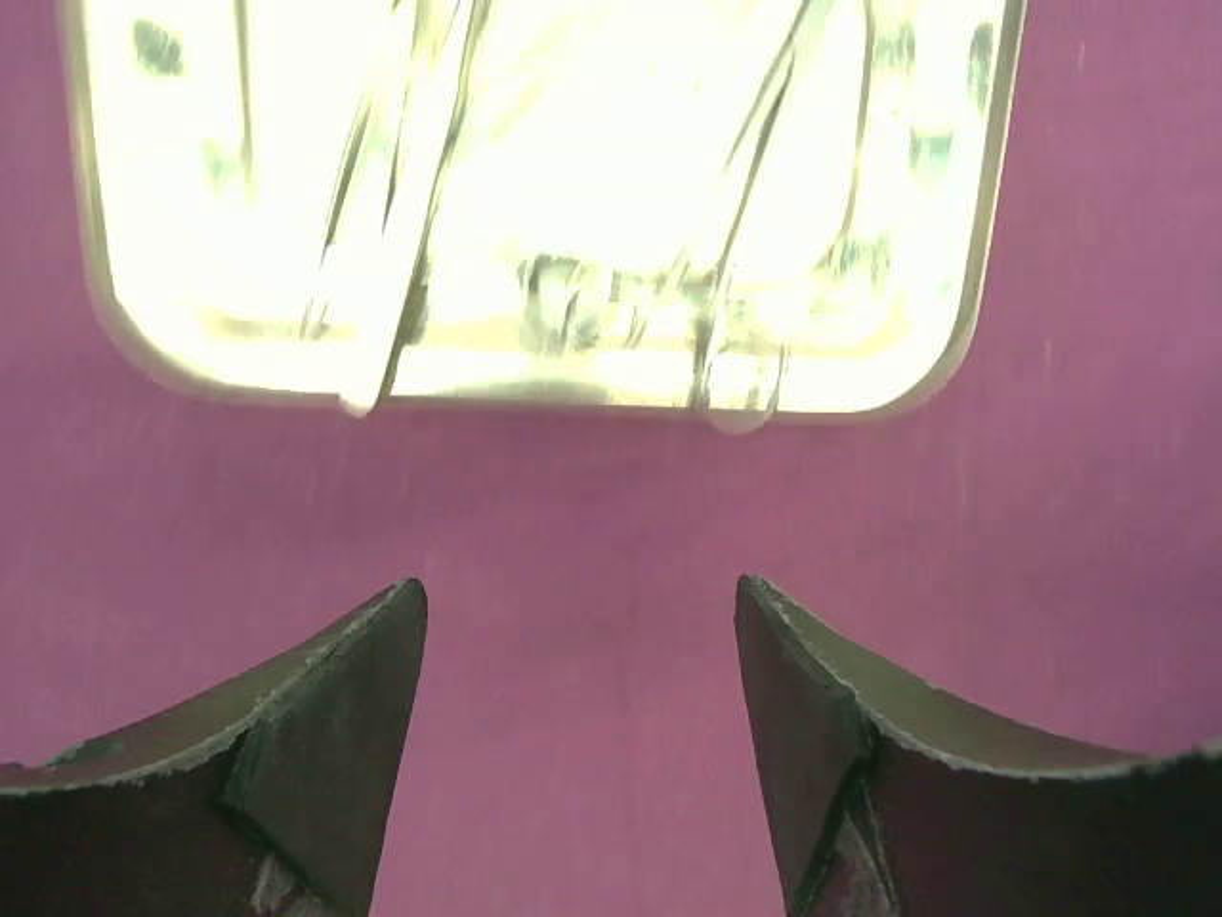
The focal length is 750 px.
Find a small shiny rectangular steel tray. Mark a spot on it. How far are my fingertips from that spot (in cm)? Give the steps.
Where the fingertips would meet: at (582, 588), depth: about 14.8 cm
Small shiny rectangular steel tray: at (707, 205), depth: about 21.1 cm
Ahead = object depth - fingertip depth = 21.1 - 14.8 = 6.3 cm
Right of the fingertips: about 3.2 cm
Down from the fingertips: about -9.8 cm
Total distance = sqrt(ahead^2 + right^2 + down^2) = sqrt(6.3^2 + 3.2^2 + (-9.8)^2) = 12.1 cm
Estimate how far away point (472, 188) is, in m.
0.205
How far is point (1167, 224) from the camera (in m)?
0.226
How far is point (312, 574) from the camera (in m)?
0.228
